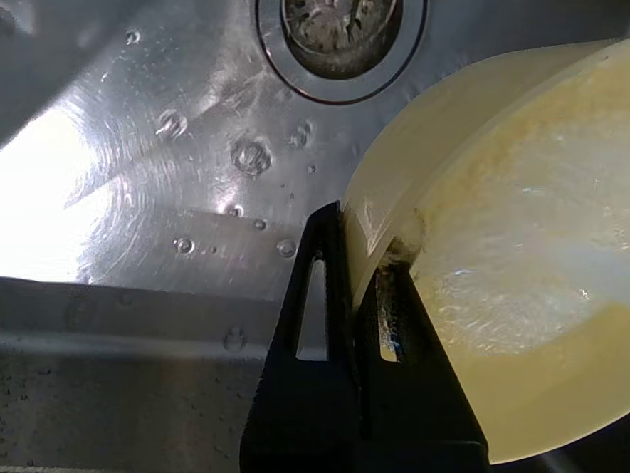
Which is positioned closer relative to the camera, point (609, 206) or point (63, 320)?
point (609, 206)

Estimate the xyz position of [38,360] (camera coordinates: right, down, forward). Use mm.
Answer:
(-182, 82, 291)

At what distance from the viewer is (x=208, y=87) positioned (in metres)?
0.26

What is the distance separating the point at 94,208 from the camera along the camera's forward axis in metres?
0.27

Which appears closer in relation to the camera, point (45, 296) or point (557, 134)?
point (557, 134)

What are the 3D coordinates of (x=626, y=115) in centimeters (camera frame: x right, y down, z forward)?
(8.8, -3.4, 13.3)

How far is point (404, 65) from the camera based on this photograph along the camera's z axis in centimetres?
29.7

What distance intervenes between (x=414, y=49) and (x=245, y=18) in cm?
10.9

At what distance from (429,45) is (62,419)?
32.7 cm

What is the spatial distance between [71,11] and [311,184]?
0.554 ft

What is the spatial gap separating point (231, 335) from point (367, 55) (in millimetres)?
222

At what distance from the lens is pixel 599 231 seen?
0.15m

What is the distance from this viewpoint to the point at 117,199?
27.4cm

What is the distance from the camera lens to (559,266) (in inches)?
6.14

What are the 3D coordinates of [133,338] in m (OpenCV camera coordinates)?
(-0.129, 0.073, 0.320)

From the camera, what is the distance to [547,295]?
0.16 m

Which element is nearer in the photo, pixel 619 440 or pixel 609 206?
pixel 609 206

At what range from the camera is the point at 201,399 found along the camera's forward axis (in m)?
0.31

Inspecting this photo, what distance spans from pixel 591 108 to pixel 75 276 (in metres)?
0.28

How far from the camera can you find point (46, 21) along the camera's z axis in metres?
0.22

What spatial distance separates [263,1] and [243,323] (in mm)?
221
